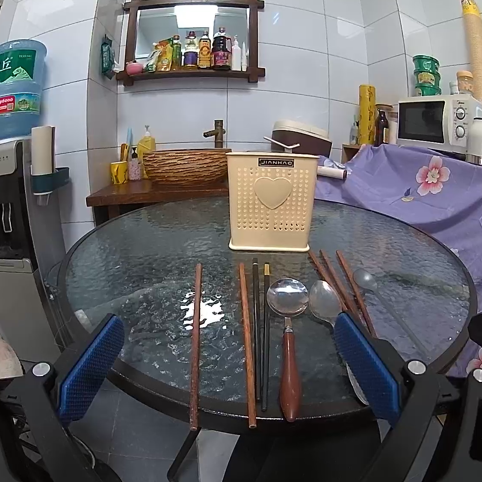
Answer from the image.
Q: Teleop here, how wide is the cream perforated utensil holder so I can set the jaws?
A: About 13.1cm across.
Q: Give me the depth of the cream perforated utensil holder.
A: About 39.2cm from the camera.
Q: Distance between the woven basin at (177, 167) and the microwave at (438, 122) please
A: Estimated: 109.8cm.
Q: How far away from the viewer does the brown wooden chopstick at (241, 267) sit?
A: Close to 35.9cm.
